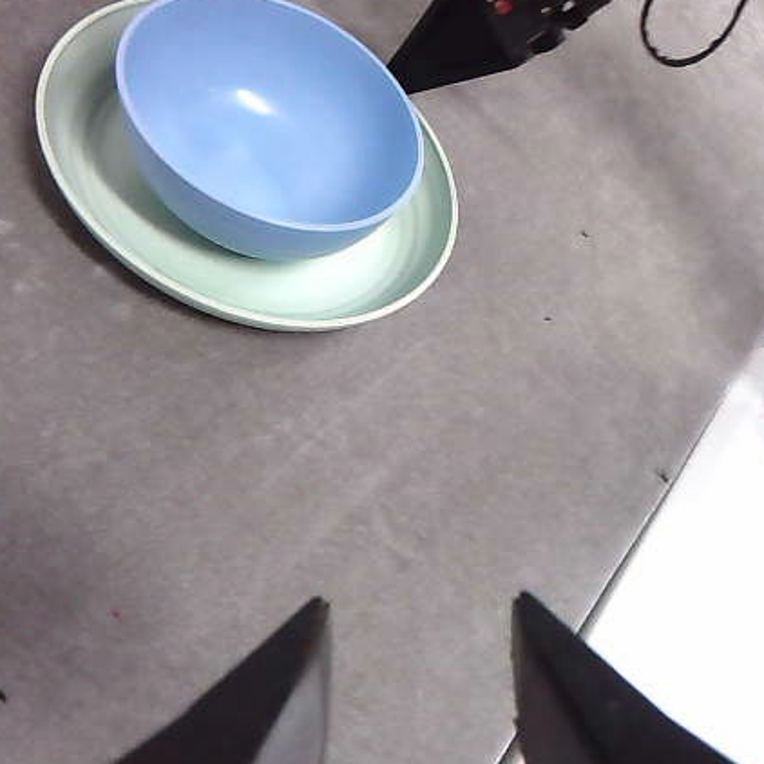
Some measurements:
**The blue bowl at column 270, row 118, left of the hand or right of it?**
Left

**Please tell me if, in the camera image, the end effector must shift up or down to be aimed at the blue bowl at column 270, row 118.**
Up

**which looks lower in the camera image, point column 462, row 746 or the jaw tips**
Point column 462, row 746

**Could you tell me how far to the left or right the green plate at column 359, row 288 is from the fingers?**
Left by 3.3 centimetres

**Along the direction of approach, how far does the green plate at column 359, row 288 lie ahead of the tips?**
29.6 centimetres

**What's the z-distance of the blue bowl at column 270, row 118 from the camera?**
42.1 centimetres

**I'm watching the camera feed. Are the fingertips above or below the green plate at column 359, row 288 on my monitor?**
Below

